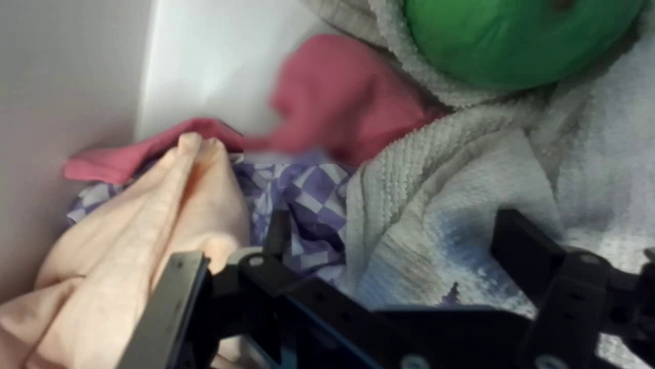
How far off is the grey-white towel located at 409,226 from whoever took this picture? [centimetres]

17.5 cm

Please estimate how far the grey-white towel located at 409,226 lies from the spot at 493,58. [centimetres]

7.9 cm

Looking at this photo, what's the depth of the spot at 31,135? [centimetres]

17.6 cm

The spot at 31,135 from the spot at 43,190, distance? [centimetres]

3.2 cm

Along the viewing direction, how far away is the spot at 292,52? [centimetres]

22.0 cm

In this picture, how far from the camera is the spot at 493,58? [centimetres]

14.7 cm

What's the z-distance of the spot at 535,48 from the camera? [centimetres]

14.0 cm

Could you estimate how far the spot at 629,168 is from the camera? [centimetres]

13.3 cm

